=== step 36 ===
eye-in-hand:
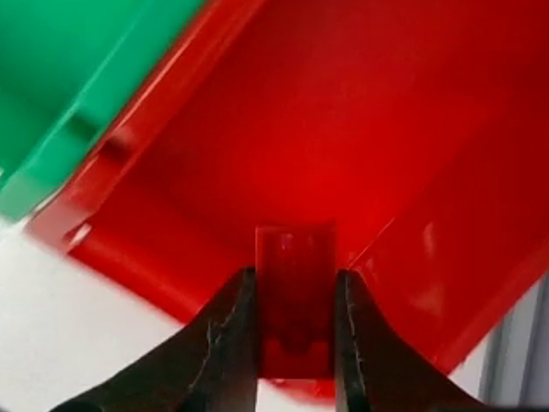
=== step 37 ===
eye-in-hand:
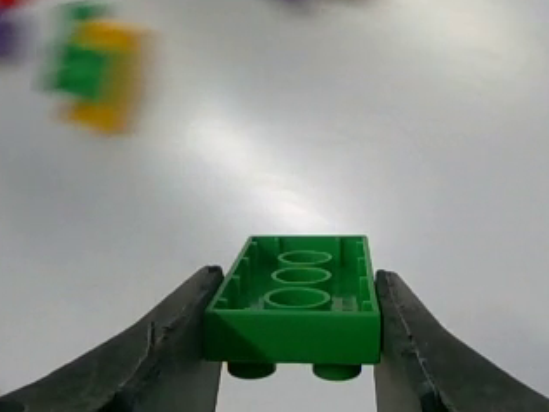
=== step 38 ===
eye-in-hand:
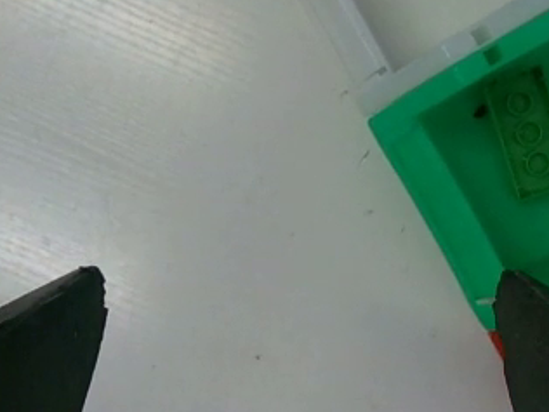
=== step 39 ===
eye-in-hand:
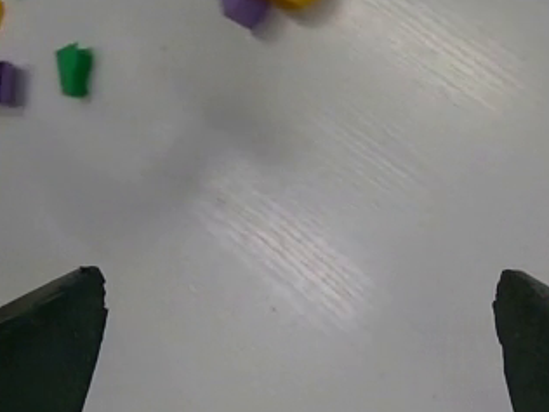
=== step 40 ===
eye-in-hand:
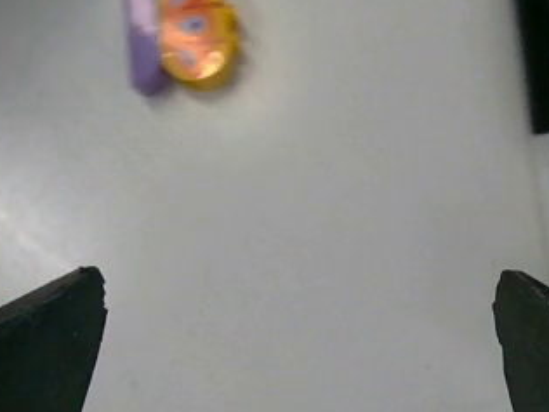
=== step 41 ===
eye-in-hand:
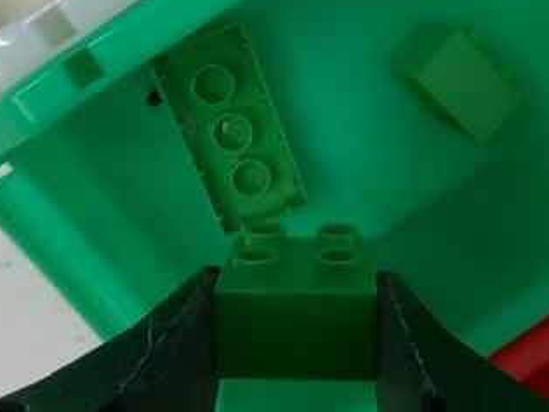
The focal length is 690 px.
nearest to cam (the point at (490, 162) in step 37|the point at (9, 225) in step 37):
The point at (490, 162) in step 37.
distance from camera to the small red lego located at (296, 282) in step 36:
14 cm.
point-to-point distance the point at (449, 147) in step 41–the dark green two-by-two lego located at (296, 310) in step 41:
12 cm.
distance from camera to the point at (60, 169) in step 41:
20 cm.
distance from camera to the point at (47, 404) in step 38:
12 cm.
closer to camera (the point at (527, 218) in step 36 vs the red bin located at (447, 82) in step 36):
The point at (527, 218) in step 36.
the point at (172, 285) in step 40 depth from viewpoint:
42 cm.
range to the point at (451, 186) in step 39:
37 cm.
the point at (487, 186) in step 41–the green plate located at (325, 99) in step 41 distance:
6 cm.
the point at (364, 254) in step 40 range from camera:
41 cm.
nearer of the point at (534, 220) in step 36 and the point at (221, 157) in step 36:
The point at (534, 220) in step 36.
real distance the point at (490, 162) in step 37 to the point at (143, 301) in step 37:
22 cm.
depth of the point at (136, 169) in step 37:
42 cm.
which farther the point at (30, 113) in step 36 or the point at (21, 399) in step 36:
The point at (21, 399) in step 36.
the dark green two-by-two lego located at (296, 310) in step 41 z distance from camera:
14 cm.
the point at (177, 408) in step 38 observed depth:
38 cm.
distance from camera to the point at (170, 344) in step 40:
42 cm.
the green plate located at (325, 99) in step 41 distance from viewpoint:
23 cm.
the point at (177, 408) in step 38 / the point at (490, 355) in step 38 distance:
17 cm.
